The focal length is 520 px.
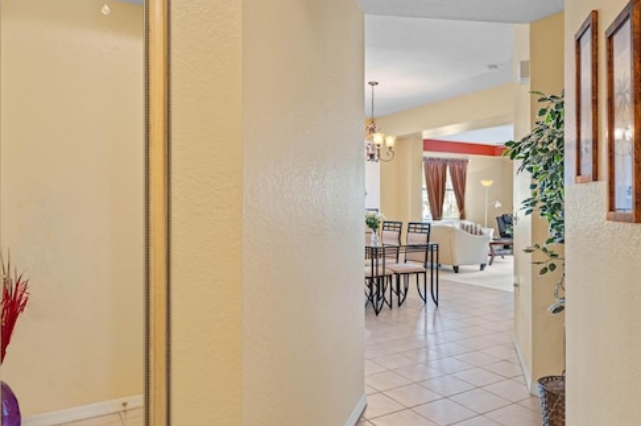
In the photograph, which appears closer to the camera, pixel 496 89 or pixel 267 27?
pixel 267 27

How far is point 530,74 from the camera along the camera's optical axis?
3465 mm

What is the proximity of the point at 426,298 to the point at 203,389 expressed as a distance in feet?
17.5

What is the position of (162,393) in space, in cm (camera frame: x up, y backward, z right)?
(-51, -150, -44)

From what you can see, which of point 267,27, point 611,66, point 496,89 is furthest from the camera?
point 496,89

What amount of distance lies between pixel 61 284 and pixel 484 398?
9.06ft

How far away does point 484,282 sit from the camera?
7882mm

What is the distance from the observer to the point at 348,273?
9.34ft

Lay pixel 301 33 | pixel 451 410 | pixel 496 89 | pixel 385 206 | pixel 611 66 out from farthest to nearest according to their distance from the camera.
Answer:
pixel 385 206, pixel 496 89, pixel 451 410, pixel 301 33, pixel 611 66

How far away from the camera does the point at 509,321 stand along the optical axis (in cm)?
543

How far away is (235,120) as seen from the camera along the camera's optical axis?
1.53m

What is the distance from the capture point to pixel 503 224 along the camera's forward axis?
12.5m

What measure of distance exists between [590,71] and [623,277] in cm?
67

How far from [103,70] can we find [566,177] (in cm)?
167

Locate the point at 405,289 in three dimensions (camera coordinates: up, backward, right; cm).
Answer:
(-97, -649, 108)

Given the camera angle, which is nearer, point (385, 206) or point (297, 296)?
point (297, 296)

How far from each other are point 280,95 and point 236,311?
0.76m

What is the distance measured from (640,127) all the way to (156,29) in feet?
4.22

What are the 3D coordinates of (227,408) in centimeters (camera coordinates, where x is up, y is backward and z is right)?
(-58, -157, -27)

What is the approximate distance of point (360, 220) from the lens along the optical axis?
3.11 meters

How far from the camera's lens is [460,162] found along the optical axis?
1356cm

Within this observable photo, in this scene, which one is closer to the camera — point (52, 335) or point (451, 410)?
point (52, 335)

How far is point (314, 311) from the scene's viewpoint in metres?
2.25
